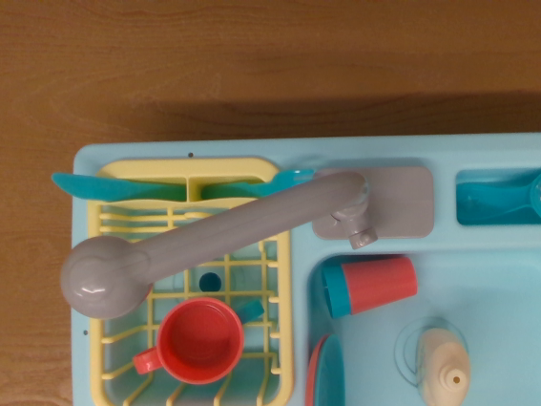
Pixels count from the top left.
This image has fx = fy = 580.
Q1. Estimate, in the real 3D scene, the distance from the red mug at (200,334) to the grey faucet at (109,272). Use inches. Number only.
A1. 8.9

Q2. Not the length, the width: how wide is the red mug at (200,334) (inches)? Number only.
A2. 2.3

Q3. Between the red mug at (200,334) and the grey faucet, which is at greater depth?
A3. red mug

